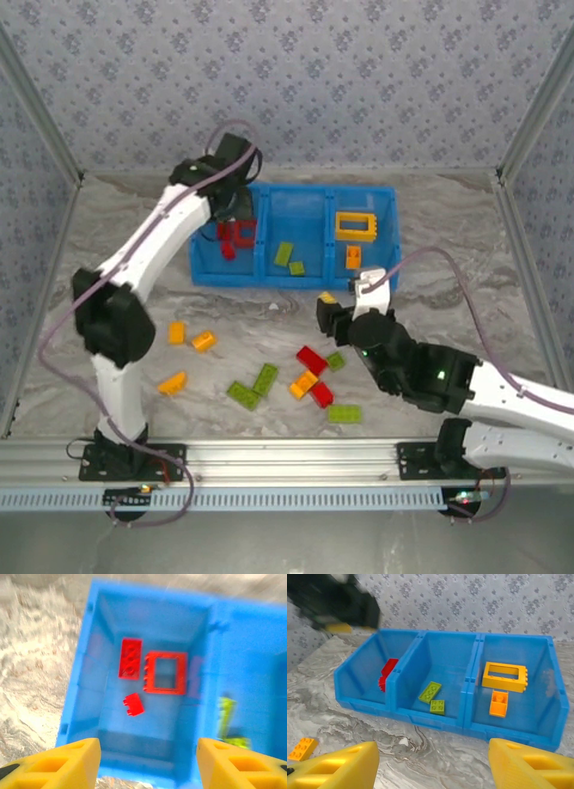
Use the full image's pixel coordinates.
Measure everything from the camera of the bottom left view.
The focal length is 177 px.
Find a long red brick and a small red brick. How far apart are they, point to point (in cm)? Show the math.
Long red brick: pixel (130, 658), depth ≈ 27.7 cm
Small red brick: pixel (134, 705), depth ≈ 25.9 cm
Gap in the image plane ≈ 7.2 cm
Depth gap = 27.7 − 25.9 = 1.8 cm
Distance = √(gap in the image plane² + depth gap²) = √(7.2² + 1.8²) = 7.4 cm
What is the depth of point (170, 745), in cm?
28.0
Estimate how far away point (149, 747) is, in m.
0.28
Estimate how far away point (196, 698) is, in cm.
20.2
